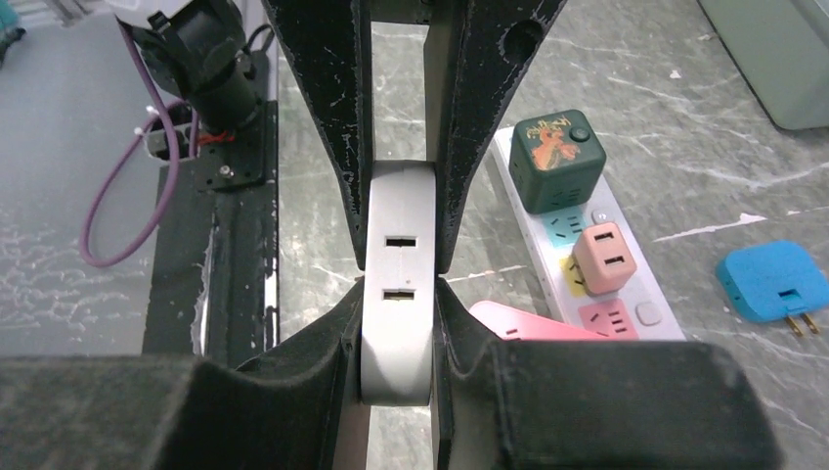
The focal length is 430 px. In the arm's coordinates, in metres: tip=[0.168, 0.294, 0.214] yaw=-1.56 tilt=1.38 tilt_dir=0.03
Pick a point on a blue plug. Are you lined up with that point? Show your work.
Blue plug: pixel (769, 276)
Where the gripper would land if it went straight down: (405, 286)
Gap right in the image ≈ 0.260 m
Gap up in the image ≈ 0.073 m
Image right, in the arm's axes = (cos(yaw), sin(yaw)) = (cos(-1.56), sin(-1.56)) = (0.011, -1.000)
Image up, in the arm's axes = (-sin(yaw), cos(yaw)) = (1.000, 0.011)
Move = gap right × image right + gap up × image up = 0.260 × (0.011, -1.000) + 0.073 × (1.000, 0.011) = (0.076, -0.259) m
Target = tip + move = (0.168, 0.294) + (0.076, -0.259) = (0.244, 0.035) m
Distance to move = √(0.076² + (-0.259)²) = 0.270 m
Lined up (within 0.02 m)? 0.270 ≥ 0.02, so no
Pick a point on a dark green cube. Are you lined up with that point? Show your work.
Dark green cube: pixel (556, 154)
Where the gripper would land if it went straight down: (405, 286)
Gap right in the image ≈ 0.095 m
Gap up in the image ≈ 0.145 m
Image right, in the arm's axes = (cos(yaw), sin(yaw)) = (cos(-1.56), sin(-1.56)) = (0.011, -1.000)
Image up, in the arm's axes = (-sin(yaw), cos(yaw)) = (1.000, 0.011)
Move = gap right × image right + gap up × image up = 0.095 × (0.011, -1.000) + 0.145 × (1.000, 0.011) = (0.146, -0.093) m
Target = tip + move = (0.168, 0.294) + (0.146, -0.093) = (0.314, 0.201) m
Distance to move = √(0.146² + (-0.093)²) = 0.173 m
Lined up (within 0.02 m)? 0.173 ≥ 0.02, so no
